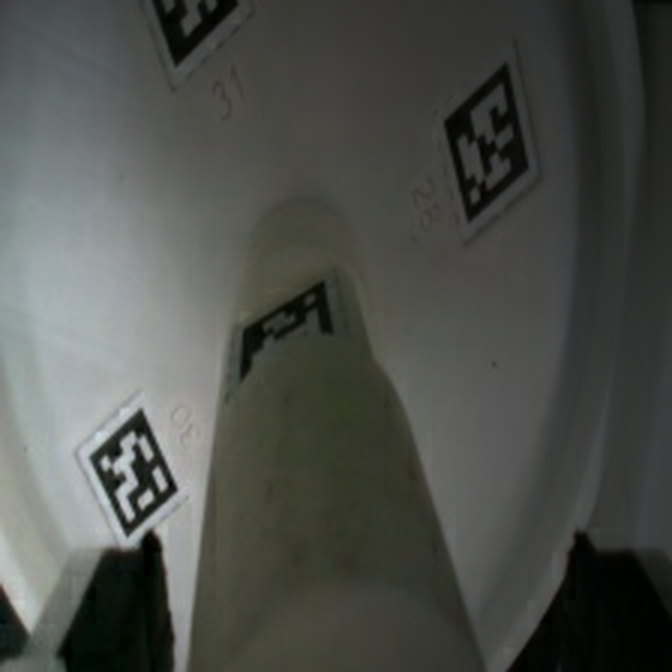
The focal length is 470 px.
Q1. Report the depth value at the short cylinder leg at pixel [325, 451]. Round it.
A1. around 0.07 metres

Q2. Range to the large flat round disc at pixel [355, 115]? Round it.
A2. around 0.14 metres

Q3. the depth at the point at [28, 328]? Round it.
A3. around 0.14 metres

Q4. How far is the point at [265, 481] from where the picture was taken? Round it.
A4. around 0.07 metres

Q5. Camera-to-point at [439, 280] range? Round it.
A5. around 0.15 metres

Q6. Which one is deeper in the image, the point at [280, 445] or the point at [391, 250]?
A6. the point at [391, 250]

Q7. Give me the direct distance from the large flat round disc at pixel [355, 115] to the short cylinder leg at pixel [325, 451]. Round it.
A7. around 0.08 metres

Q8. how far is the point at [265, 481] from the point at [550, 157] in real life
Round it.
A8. around 0.11 metres

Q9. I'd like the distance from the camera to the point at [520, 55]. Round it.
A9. around 0.14 metres

